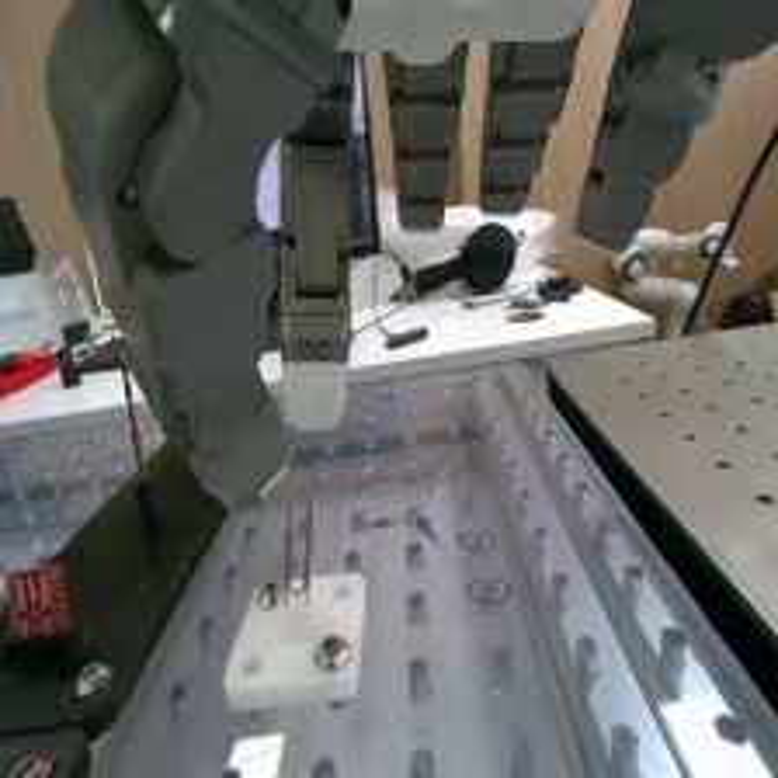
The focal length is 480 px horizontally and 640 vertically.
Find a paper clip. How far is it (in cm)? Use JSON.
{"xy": [300, 553], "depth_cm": 19.6}
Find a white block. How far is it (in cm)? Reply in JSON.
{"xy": [279, 672], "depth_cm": 13.8}
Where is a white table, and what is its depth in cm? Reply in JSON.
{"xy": [456, 335], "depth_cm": 70.8}
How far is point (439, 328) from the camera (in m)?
0.759
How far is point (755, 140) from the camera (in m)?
2.419
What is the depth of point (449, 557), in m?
0.183
